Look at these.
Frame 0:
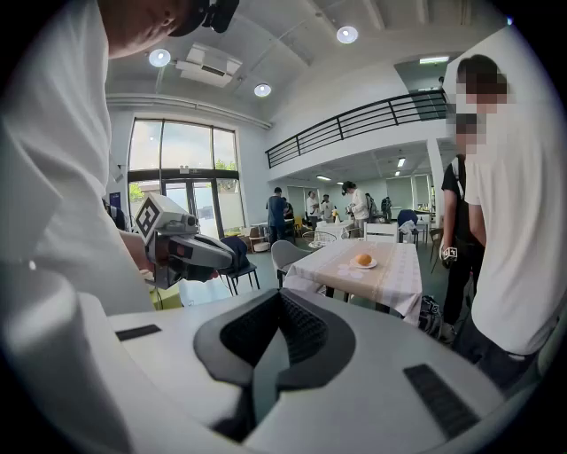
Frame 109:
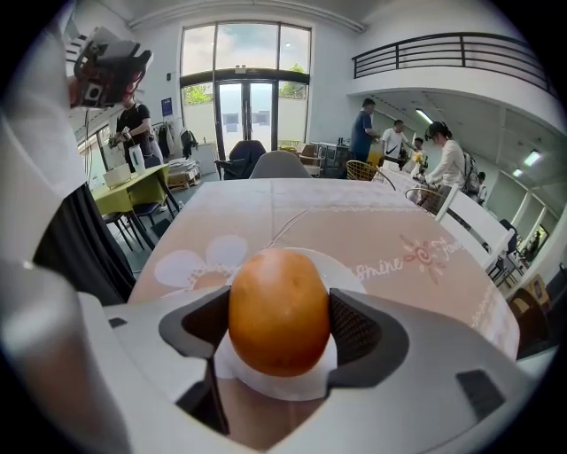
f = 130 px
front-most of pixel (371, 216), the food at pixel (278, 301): The food at pixel (278, 301)
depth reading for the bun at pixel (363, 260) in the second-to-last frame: 0.65 m
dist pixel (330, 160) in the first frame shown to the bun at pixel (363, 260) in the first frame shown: 3.62 m
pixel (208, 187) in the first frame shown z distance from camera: 3.84 m
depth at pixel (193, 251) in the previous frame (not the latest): 0.17 m
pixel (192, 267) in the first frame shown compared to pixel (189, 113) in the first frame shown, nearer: Pixel (192, 267) in the first frame shown
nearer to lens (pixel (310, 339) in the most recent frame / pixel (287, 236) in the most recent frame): Pixel (310, 339) in the most recent frame
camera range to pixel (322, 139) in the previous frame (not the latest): 3.63 m
